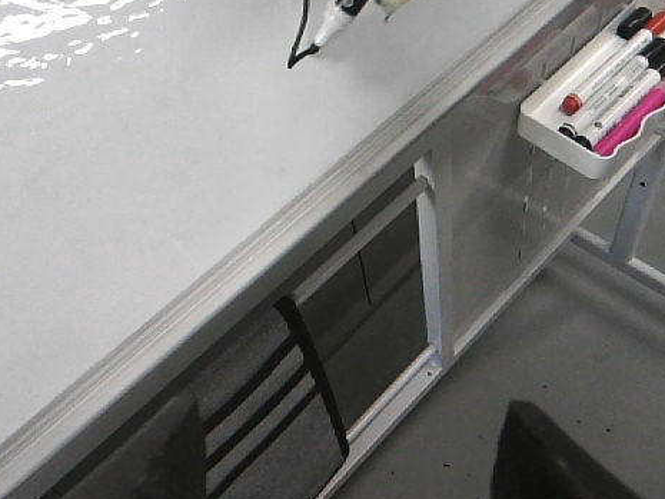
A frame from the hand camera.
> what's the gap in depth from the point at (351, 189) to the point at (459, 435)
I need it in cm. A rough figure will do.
76
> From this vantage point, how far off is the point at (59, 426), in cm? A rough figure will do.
31
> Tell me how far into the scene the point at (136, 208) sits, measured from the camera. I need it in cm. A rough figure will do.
31
